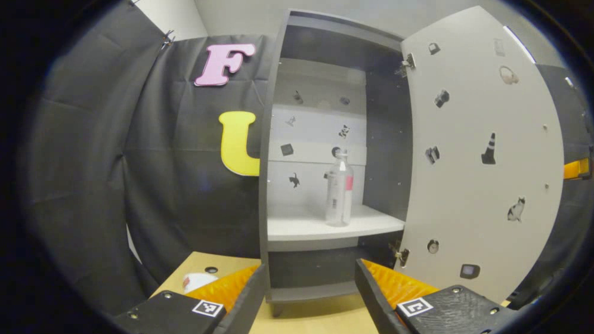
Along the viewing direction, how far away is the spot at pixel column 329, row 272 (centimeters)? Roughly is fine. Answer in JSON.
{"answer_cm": 60}
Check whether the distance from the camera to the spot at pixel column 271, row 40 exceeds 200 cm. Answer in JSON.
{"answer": false}
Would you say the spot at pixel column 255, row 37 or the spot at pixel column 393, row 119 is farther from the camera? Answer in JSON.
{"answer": "spot at pixel column 255, row 37"}
